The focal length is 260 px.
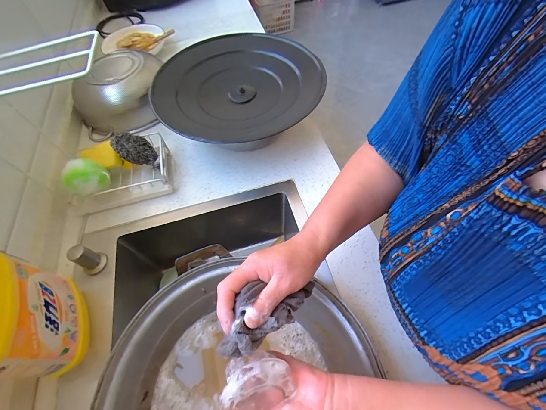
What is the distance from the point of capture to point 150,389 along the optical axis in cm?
40.7

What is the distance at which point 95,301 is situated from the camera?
47.5cm

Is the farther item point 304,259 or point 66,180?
point 66,180

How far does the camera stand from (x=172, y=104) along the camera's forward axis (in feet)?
1.67

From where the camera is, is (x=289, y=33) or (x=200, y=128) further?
(x=289, y=33)

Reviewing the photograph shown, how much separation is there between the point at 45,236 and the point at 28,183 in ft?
0.33

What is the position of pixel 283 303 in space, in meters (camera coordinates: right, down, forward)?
(0.011, 0.102, 0.266)

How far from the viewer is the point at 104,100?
25.00 inches

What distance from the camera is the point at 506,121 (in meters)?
0.18

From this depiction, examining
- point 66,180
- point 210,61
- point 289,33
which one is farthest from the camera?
point 289,33

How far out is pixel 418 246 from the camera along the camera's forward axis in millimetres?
257

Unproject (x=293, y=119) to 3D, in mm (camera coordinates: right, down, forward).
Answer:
(38, -161, 485)

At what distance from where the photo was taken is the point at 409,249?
0.880ft

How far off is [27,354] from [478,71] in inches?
20.55

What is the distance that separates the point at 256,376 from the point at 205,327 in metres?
0.25

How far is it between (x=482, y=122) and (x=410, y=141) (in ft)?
0.29

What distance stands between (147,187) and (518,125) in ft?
1.80

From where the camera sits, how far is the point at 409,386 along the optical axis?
0.799ft

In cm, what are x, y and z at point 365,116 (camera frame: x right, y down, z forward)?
(65.4, -63.1, 182.8)

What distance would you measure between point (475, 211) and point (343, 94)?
1.82m

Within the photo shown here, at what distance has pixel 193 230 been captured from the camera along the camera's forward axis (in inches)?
24.94

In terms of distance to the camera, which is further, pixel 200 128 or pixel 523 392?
pixel 200 128

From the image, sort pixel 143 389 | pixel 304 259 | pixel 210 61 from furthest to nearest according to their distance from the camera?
pixel 210 61, pixel 143 389, pixel 304 259
